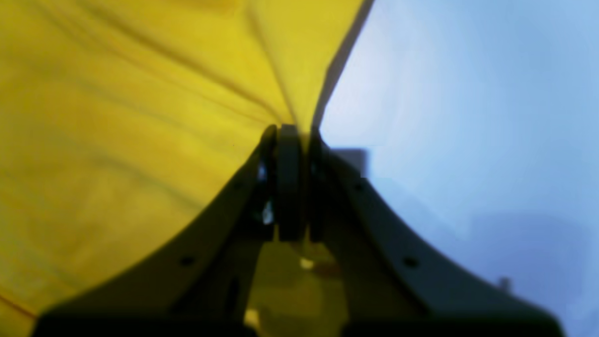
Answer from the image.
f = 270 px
What distance is the surface at <146, 124> from the camera at?
(1) 0.206 meters (2) 0.137 meters
Answer: 2
closest to cam between the surface at <413, 288> and the surface at <516, 169>?
(1) the surface at <413, 288> (2) the surface at <516, 169>
Answer: 1
Is the surface at <128, 243> or is the surface at <504, 168> the farther one from the camera?
(1) the surface at <504, 168> (2) the surface at <128, 243>
Answer: 2
Let me know the depth of the surface at <515, 83>.
(1) 0.071 meters (2) 0.115 meters (3) 0.300 meters (4) 0.186 meters
Answer: 2
What depth would a depth sensor at the camera report for the surface at <481, 47>?
(1) 0.220 meters (2) 0.115 meters
Answer: 2
How far is the surface at <128, 243> from the surface at <504, 168>?
(1) 0.089 meters (2) 0.060 meters (3) 0.194 meters (4) 0.131 meters
Answer: 3
how far is the surface at <413, 288> from the surface at <516, 169> in real life
(1) 0.106 meters (2) 0.195 meters
Answer: 1
